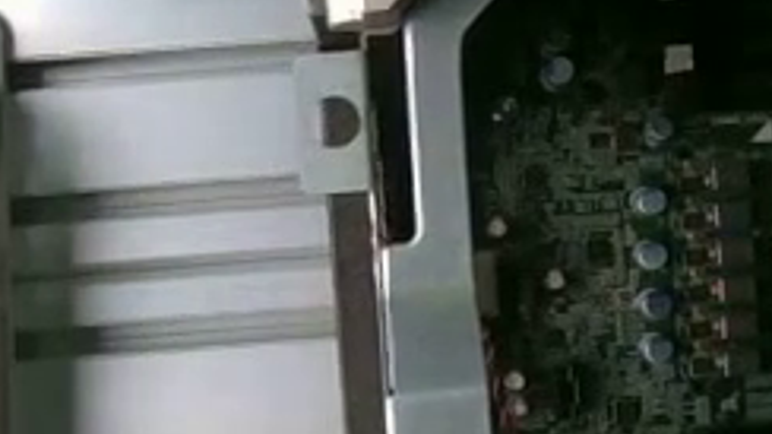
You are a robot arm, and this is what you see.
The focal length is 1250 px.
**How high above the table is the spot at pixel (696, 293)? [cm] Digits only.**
1.7

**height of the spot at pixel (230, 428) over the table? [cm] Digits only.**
0.0

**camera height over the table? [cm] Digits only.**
36.8

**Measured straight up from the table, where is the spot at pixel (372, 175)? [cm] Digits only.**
15.0

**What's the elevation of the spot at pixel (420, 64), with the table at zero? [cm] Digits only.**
15.1

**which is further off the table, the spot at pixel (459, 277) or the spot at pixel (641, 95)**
spot at pixel (459, 277)

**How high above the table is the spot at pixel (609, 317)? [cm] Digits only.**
1.6

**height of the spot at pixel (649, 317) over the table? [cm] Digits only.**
2.0

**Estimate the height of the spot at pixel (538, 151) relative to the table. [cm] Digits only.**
1.5

